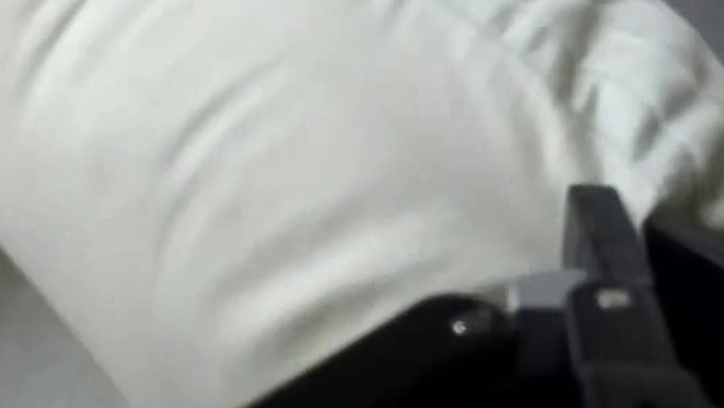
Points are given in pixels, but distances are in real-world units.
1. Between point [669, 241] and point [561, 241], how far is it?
Roughly 1.8 centimetres in a straight line.
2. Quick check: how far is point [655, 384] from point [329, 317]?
7.6 centimetres or so.
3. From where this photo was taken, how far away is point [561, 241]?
Its depth is about 16.0 centimetres.
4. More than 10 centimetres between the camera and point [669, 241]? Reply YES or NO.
YES
